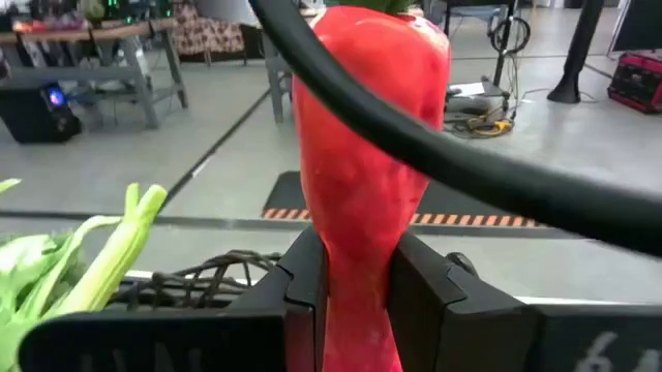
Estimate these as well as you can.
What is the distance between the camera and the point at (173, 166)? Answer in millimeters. Depth: 2340 mm.
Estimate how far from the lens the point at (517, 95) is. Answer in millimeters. It's roughly 2825 mm from the lens.
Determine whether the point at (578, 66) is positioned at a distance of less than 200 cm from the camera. No
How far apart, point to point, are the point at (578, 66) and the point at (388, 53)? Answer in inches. 138.4 in or so.
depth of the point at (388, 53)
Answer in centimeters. Somewhere near 6.4 cm.
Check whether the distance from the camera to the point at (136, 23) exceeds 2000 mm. Yes
